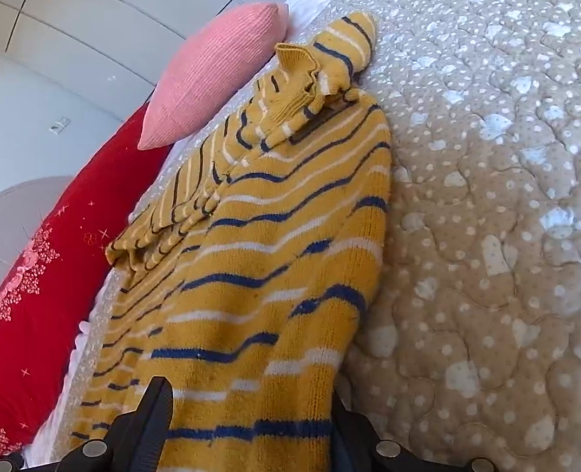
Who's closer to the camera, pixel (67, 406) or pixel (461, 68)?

pixel (461, 68)

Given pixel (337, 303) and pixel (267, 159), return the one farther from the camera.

pixel (267, 159)

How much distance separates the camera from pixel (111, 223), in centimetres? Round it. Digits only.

69

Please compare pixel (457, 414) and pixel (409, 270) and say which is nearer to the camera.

pixel (457, 414)

